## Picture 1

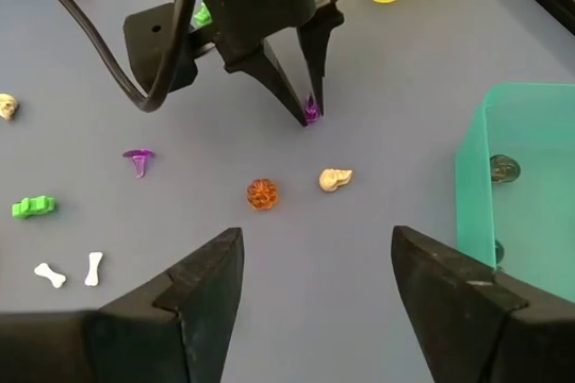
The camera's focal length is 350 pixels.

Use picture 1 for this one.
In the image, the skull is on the left.
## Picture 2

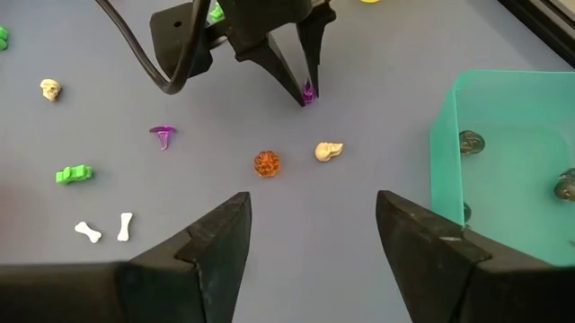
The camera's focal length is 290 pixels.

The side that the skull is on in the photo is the left.
